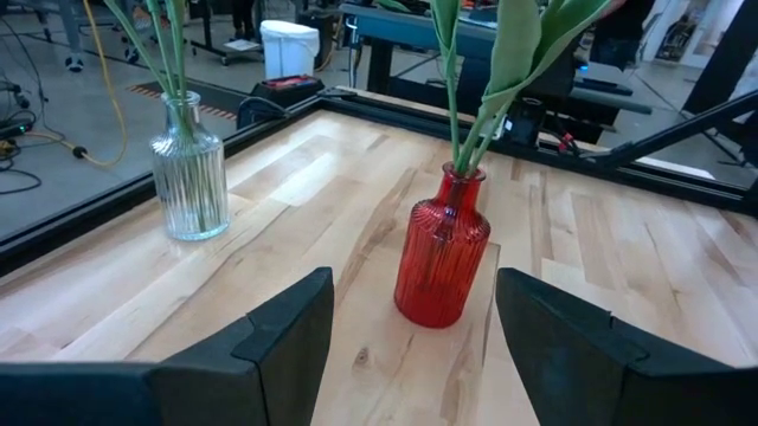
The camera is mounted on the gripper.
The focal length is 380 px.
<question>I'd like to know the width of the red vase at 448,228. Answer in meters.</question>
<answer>I'd put it at 0.056m.</answer>
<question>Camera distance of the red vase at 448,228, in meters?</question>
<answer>0.263m from the camera.</answer>
